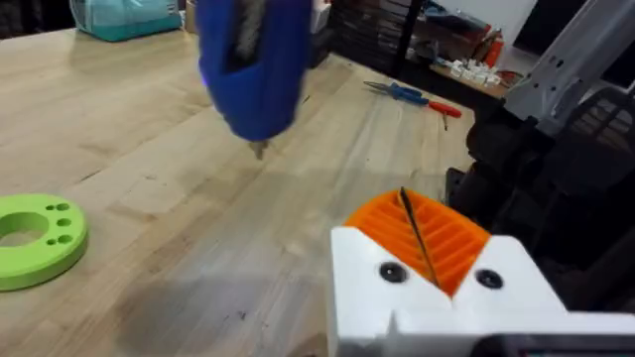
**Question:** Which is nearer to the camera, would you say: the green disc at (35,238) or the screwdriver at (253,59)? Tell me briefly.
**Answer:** Should be the screwdriver.

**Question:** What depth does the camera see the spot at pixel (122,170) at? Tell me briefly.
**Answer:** 39.0 centimeters.

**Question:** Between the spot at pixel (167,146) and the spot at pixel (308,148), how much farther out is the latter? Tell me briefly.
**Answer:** By about 9.0 centimeters.

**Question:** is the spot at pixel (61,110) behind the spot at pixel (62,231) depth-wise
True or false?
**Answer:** True.

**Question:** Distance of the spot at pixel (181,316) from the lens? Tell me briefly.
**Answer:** Approximately 27.9 centimeters.

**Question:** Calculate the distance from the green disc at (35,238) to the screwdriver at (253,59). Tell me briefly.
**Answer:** 28.0 centimeters or so.

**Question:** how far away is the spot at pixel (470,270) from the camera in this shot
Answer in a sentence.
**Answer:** It's about 11.5 centimeters away.

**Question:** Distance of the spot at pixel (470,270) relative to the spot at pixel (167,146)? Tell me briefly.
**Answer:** 41.0 centimeters

